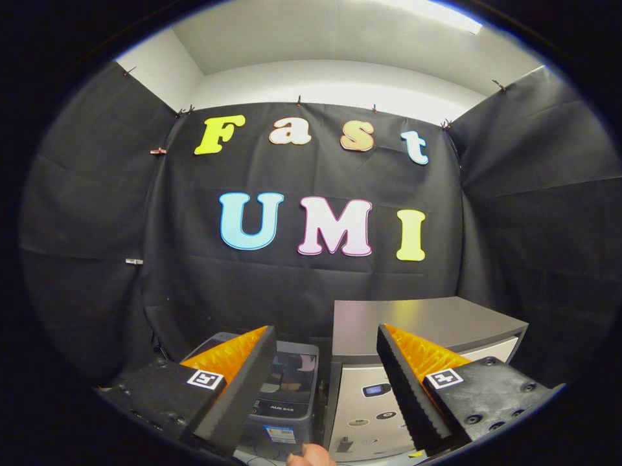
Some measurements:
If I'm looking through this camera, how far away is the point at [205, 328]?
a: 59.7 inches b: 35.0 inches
b: 35.0 inches

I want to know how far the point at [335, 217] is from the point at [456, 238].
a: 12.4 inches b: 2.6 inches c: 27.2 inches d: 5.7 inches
c: 27.2 inches

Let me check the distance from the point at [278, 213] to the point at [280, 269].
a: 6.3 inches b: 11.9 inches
b: 11.9 inches

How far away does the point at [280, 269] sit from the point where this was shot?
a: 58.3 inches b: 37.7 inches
b: 37.7 inches

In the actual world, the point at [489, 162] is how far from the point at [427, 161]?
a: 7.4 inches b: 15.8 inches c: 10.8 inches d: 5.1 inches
b: 15.8 inches

